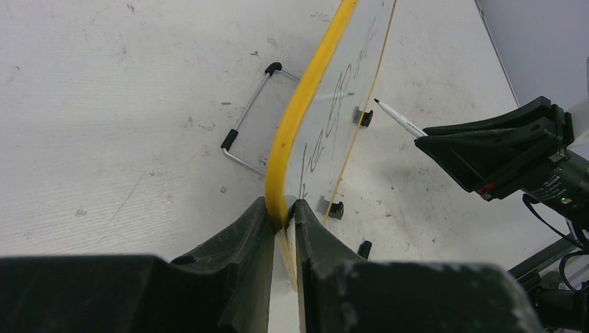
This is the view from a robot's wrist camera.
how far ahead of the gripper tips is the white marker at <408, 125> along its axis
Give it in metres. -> 0.185 m.
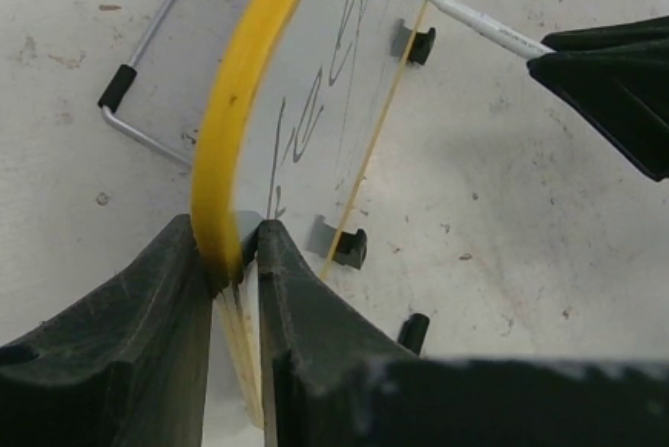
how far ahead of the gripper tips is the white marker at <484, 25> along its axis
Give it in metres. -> 0.185 m.
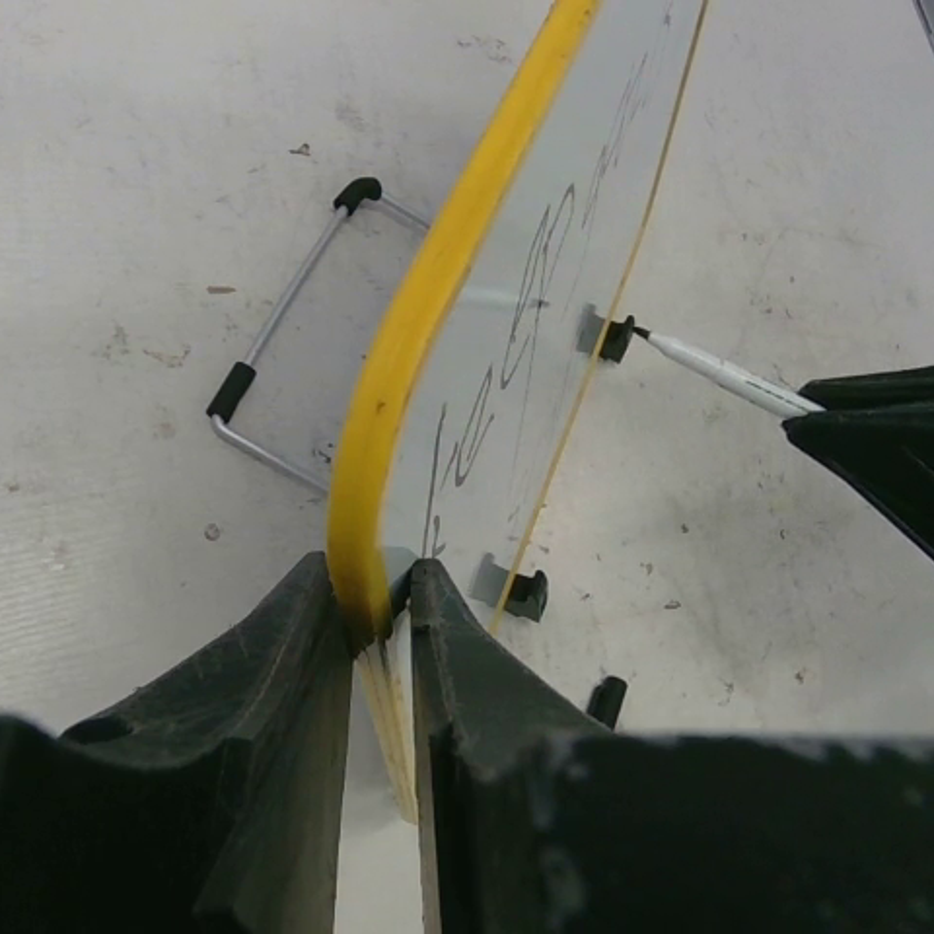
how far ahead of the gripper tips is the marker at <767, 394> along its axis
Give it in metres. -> 0.146 m.
